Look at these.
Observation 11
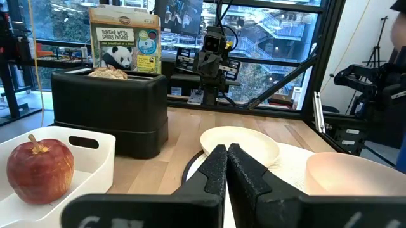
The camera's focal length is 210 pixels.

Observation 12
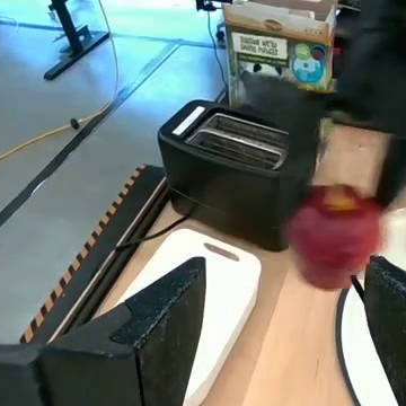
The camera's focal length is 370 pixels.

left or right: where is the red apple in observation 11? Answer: left
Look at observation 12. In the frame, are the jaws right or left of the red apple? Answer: left
